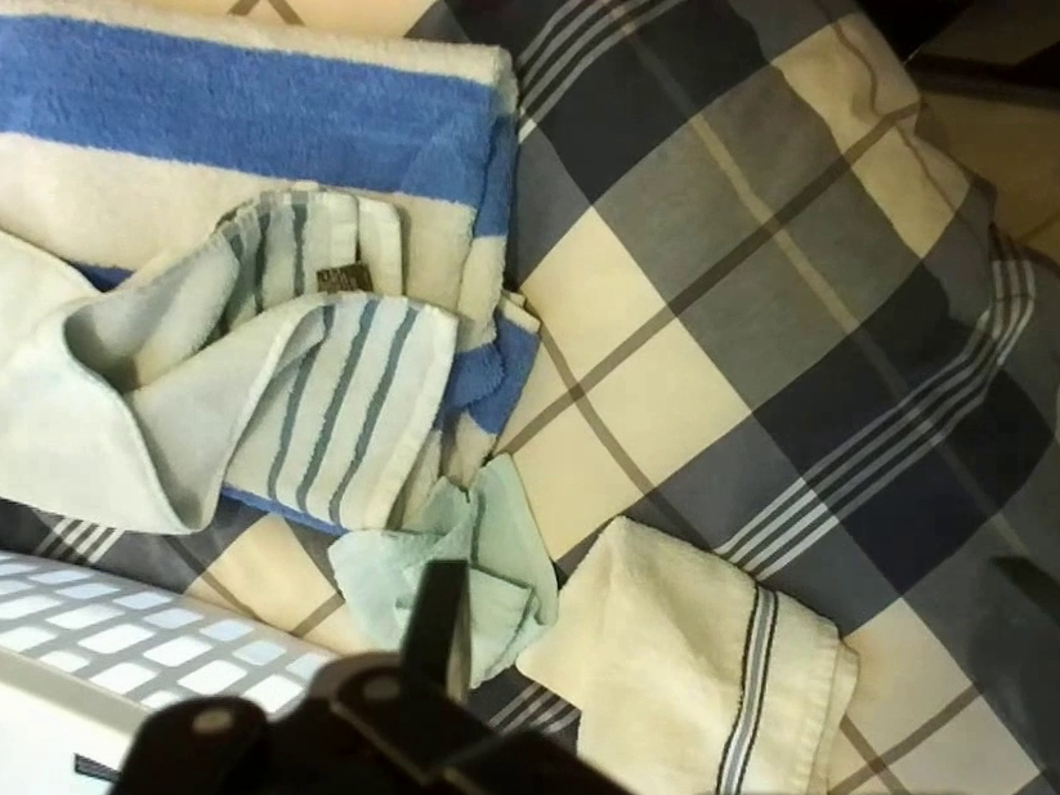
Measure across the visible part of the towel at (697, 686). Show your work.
True span ≈ 20.0 cm
Opposite edges: (560, 601), (827, 767)
Span in the image = √((827 − 560)² + (767 − 601)²) = 314 px
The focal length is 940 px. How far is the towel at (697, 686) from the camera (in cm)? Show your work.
Distance = focal length × true span ÷ span in the image = 940 × 20.0 ÷ 314 = 59.9 cm
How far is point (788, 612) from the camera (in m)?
0.59
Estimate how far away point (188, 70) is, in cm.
57.2
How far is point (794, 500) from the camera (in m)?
0.59
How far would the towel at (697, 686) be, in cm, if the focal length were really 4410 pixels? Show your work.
Distance = focal length × true span ÷ span in the image = 4410 × 20.0 ÷ 314 = 280.9 cm
